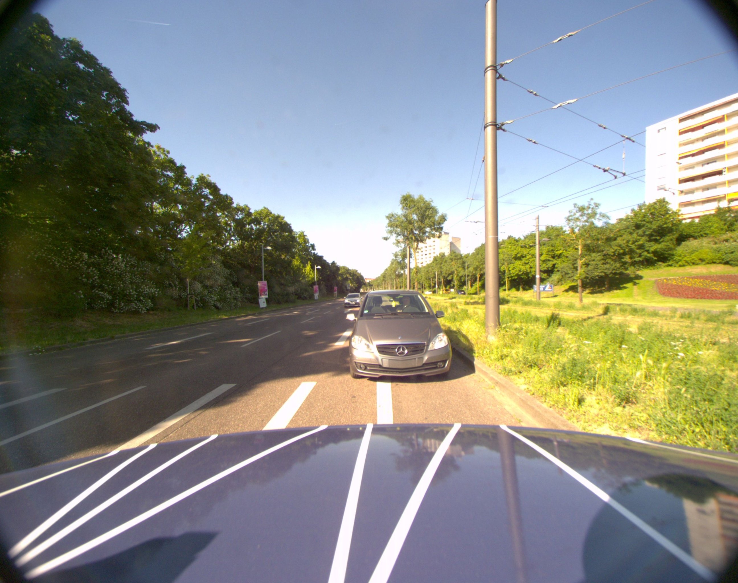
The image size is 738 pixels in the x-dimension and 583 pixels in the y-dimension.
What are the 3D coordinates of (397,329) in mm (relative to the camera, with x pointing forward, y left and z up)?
(4595, -480, -619)

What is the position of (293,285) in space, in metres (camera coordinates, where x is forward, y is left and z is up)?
(41.34, 12.21, 1.43)

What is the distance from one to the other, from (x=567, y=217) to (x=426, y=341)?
21.4m

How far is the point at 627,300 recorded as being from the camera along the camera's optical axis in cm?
2988

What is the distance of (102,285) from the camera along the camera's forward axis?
1371 centimetres

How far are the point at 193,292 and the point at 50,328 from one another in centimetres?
1082

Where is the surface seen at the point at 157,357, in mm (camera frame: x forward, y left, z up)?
(7450, 6113, -1825)

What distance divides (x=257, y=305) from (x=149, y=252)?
1029 cm

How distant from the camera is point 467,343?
253 inches

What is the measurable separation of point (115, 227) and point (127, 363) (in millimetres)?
7588

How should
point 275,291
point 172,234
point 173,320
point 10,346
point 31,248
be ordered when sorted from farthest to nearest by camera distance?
point 275,291, point 172,234, point 173,320, point 31,248, point 10,346

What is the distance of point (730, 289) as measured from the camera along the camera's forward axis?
1046 inches

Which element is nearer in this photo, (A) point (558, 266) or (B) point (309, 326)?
(B) point (309, 326)

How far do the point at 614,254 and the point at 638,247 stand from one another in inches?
257

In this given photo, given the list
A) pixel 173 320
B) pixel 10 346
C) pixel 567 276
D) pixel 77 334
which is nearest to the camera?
pixel 10 346

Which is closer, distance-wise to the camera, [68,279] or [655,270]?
[68,279]

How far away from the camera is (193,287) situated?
21177mm

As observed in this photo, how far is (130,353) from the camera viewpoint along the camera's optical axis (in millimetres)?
8160

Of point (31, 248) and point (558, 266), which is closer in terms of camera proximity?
point (31, 248)

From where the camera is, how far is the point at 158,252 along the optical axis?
18442 mm

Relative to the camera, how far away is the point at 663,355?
468cm

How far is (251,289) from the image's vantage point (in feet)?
93.4

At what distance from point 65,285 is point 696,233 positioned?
64.9 m
